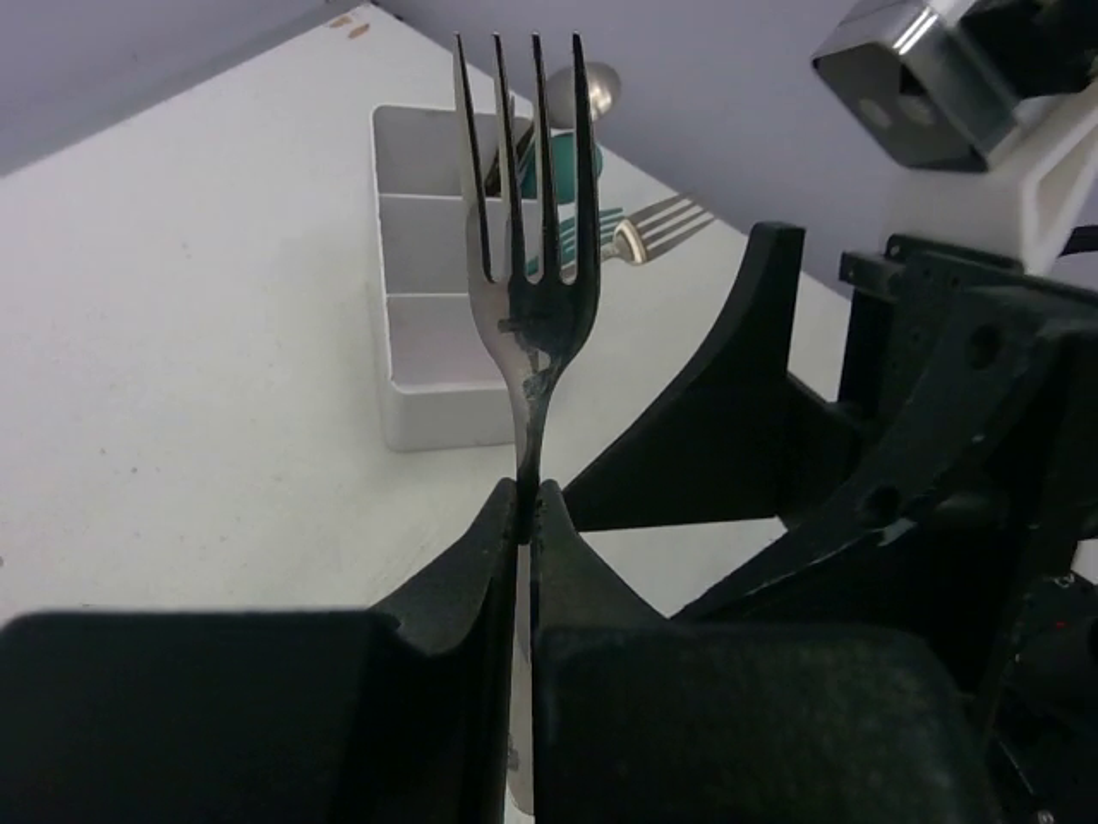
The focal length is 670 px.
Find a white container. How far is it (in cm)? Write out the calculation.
Pixel: (414, 330)
Opposite edges: (410, 108), (449, 446)
Size in pixels = sqrt((449 - 410)^2 + (446 - 108)^2) = 340 px
Physical size ≈ 19.3 cm
Depth = focal length * physical size / size in pixels = 670 * 19.3 / 340 = 38.0 cm
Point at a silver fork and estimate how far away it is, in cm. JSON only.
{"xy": [536, 318], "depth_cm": 13.8}
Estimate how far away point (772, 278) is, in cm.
20.5
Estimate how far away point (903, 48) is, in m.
0.134
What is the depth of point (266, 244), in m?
0.461
